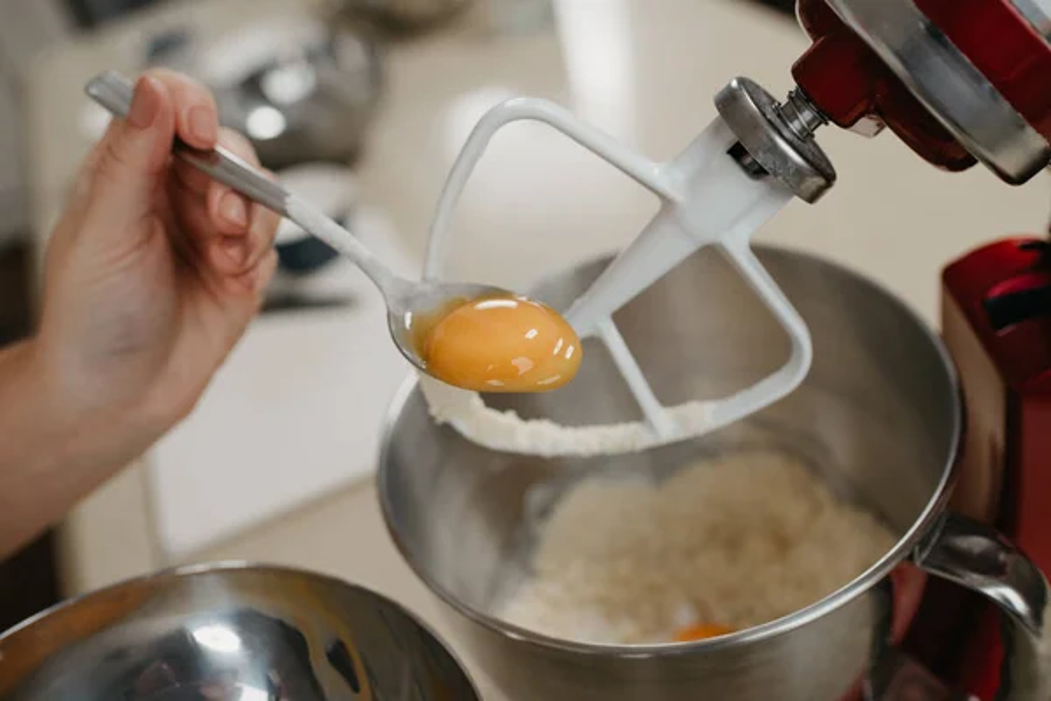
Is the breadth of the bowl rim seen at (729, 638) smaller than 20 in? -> yes
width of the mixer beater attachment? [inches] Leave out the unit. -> 5.8
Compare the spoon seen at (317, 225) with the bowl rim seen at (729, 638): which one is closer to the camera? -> bowl rim
